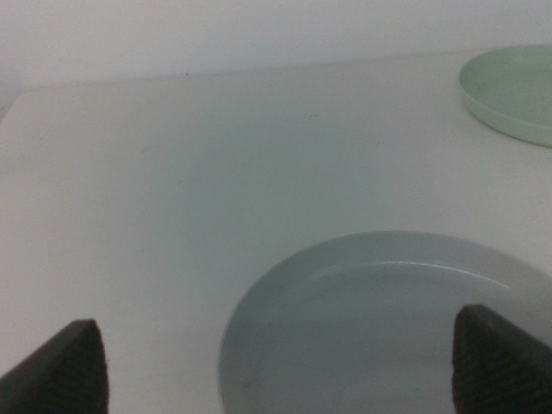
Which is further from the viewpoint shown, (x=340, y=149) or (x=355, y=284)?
(x=340, y=149)

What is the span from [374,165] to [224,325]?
19.3cm

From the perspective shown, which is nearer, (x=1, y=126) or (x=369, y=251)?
(x=369, y=251)

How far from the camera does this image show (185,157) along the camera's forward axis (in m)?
0.47

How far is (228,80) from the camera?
60.1 centimetres

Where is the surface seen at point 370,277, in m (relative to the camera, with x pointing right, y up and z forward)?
(0.055, -0.041, 0.332)

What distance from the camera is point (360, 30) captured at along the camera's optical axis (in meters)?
0.59

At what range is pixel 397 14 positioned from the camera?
0.59m

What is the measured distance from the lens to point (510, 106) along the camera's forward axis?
1.680ft

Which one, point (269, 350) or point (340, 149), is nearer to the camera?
point (269, 350)

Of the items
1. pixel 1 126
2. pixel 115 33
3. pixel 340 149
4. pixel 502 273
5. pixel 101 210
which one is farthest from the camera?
pixel 115 33

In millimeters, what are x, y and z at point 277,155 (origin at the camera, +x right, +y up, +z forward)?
(1, 42, 463)

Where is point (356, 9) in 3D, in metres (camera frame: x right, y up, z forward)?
(0.082, 0.200, 0.581)

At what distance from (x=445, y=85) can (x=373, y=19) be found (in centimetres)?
10.2

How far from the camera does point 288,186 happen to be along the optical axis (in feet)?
1.39

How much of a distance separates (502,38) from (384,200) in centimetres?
31.7

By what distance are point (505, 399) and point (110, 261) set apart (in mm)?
302

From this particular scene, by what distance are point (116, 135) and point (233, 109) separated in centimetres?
11.0

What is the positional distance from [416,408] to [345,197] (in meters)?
0.18

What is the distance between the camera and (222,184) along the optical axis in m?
0.43

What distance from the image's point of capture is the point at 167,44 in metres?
0.59

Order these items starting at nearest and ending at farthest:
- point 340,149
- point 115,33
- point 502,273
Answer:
1. point 502,273
2. point 340,149
3. point 115,33

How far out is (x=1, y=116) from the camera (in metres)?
0.62
